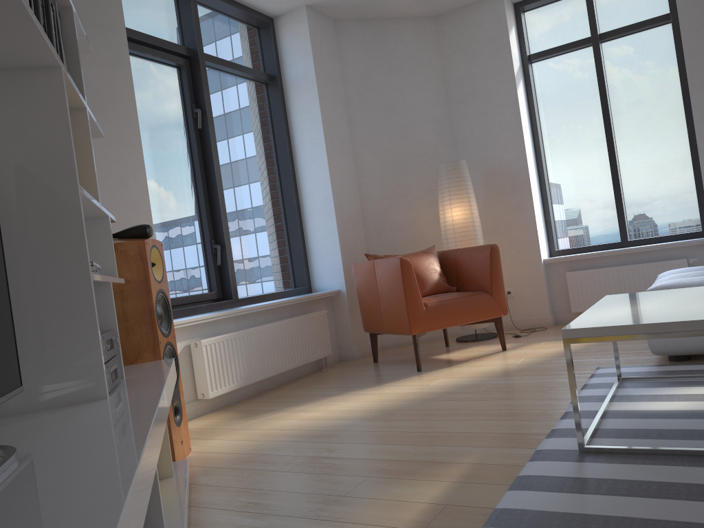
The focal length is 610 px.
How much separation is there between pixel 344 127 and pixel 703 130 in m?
2.87

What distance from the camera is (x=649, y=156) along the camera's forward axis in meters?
5.33

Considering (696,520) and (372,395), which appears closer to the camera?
(696,520)

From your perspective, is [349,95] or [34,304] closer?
[34,304]

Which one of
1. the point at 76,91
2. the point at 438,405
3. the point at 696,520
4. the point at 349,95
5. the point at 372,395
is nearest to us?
the point at 696,520

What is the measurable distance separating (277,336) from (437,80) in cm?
296

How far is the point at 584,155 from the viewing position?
560 cm

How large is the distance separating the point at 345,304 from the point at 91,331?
348 centimetres

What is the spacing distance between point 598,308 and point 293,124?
11.1 ft

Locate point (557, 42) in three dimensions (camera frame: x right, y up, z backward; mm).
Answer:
(1907, 2047, -5646)

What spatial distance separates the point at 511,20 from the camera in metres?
5.54

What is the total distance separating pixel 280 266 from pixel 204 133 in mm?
1288

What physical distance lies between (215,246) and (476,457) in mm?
2683

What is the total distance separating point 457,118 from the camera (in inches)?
224

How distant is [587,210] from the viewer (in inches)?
221

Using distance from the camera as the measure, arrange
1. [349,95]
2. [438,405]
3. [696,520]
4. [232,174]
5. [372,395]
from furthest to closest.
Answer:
1. [349,95]
2. [232,174]
3. [372,395]
4. [438,405]
5. [696,520]

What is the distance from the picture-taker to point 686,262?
486 cm

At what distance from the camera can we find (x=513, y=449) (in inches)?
90.5

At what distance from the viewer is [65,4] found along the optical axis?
2062 mm

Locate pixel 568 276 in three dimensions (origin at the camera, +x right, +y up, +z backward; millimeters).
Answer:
(1889, -111, -5326)

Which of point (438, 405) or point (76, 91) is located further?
point (438, 405)

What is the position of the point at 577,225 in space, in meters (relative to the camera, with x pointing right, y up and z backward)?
(2.09, 0.35, -5.67)

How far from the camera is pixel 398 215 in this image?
219 inches
